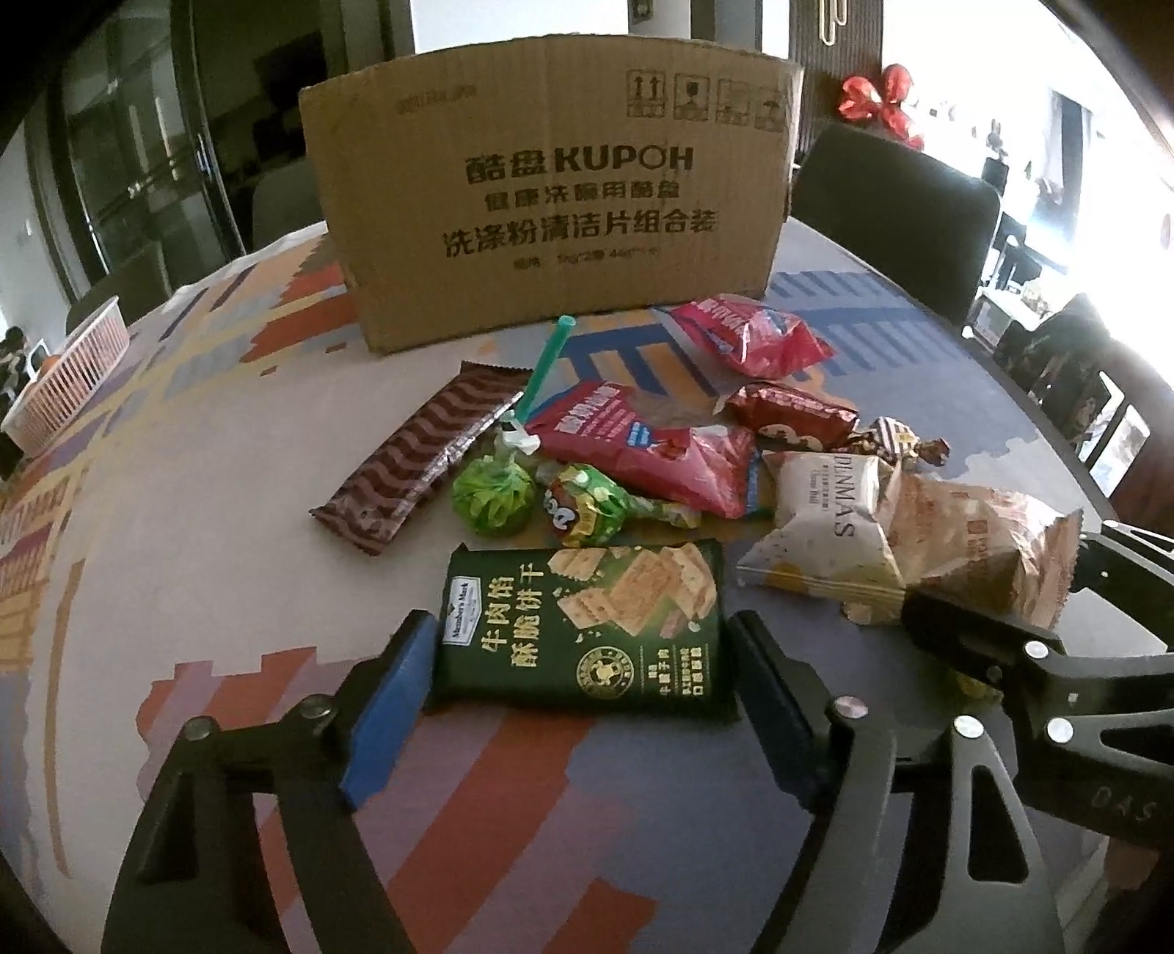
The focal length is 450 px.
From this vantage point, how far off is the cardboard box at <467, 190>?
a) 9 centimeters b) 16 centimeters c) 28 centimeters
b
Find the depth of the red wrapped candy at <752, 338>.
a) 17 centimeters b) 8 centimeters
a
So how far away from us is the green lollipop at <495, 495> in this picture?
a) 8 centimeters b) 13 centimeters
b
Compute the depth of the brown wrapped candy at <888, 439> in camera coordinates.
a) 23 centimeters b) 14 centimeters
b
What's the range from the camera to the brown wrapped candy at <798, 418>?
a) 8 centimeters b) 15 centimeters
b
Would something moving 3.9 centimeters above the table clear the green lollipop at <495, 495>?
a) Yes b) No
a
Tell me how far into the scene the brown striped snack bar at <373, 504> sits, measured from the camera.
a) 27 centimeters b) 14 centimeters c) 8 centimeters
b
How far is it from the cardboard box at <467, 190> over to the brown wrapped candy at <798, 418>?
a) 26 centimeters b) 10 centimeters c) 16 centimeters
c
